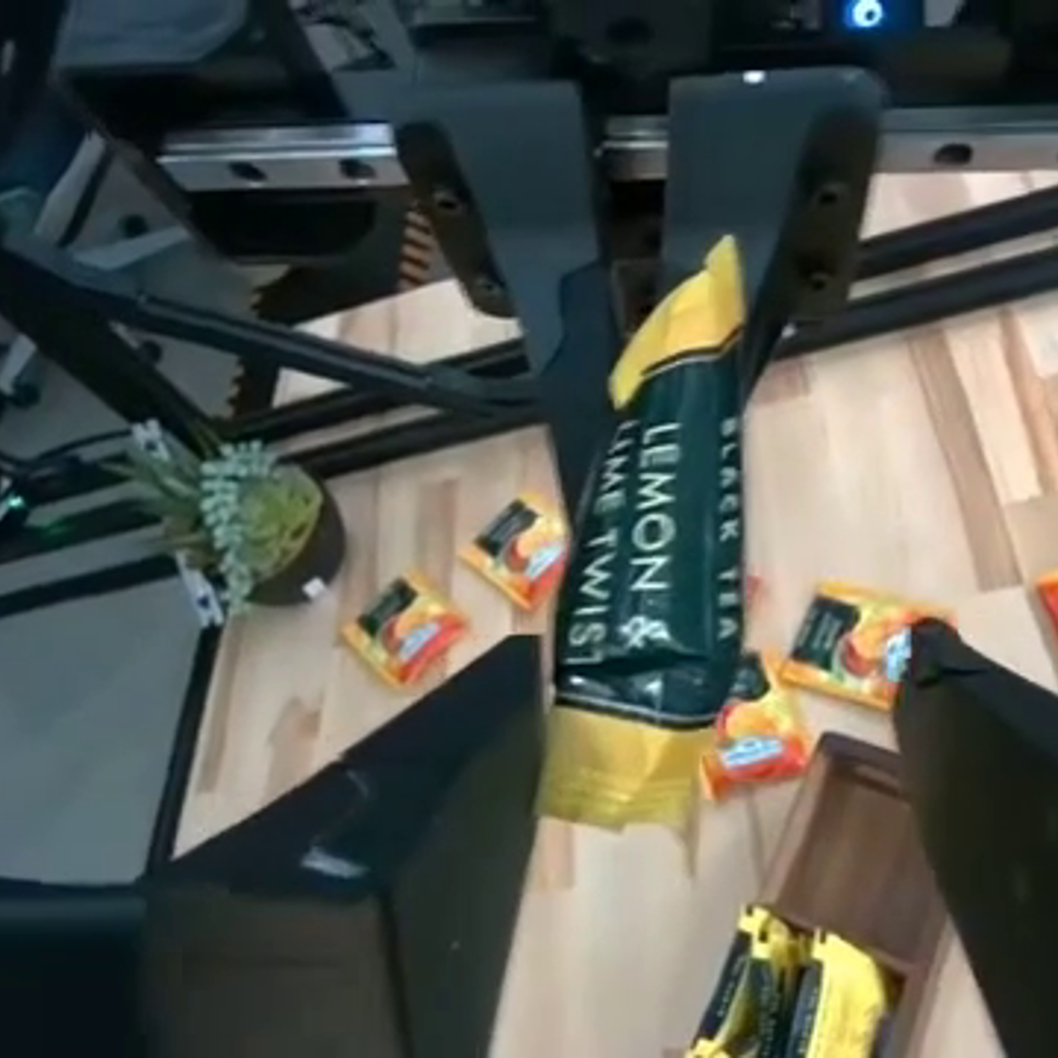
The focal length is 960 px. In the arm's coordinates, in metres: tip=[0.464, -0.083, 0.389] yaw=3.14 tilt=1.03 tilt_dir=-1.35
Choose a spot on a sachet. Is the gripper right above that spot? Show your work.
Sachet: pixel (639, 574)
Where the gripper would land: (739, 684)
Gap right in the picture ≈ -0.010 m
Gap up in the picture ≈ 0.013 m
Picture right, in the arm's axes = (cos(yaw), sin(yaw)) = (cos(3.14), sin(3.14)) = (-1.000, 0.002)
Picture up, in the arm's axes = (-sin(yaw), cos(yaw)) = (-0.002, -1.000)
Move = gap right × picture right + gap up × picture up = -0.010 × (-1.000, 0.002) + 0.013 × (-0.002, -1.000) = (0.010, -0.013) m
New position = tip + move = (0.464, -0.083) + (0.010, -0.013) = (0.474, -0.096) m
Length of the move = √(0.010² + (-0.013)²) = 0.016 m
Lined up (within 0.02 m)? 0.016 < 0.02, so yes
